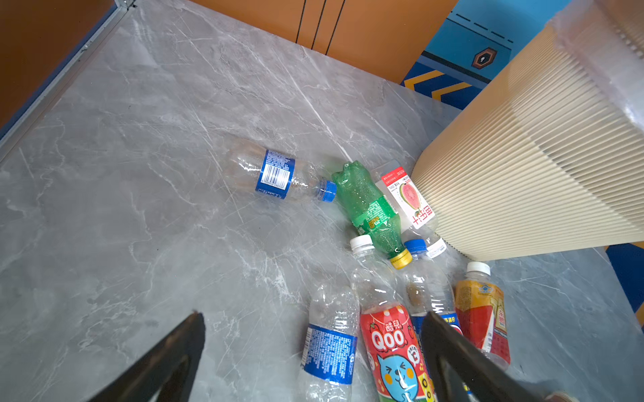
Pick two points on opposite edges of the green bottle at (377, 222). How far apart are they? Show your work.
Physical size ≈ 15.4 cm
Endpoints: (342, 171), (406, 265)
Size in pixels = √((406 − 342)² + (265 − 171)²) = 114 px
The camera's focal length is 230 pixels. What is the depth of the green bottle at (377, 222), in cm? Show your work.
Depth = focal length × physical size / size in pixels = 230 × 15.4 / 114 = 31.1 cm
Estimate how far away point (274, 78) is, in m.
0.443
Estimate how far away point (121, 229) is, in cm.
26.9
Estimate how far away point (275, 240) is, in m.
0.317
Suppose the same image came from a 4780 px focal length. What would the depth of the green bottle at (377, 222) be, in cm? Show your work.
Depth = focal length × physical size / size in pixels = 4780 × 15.4 / 114 = 645.7 cm
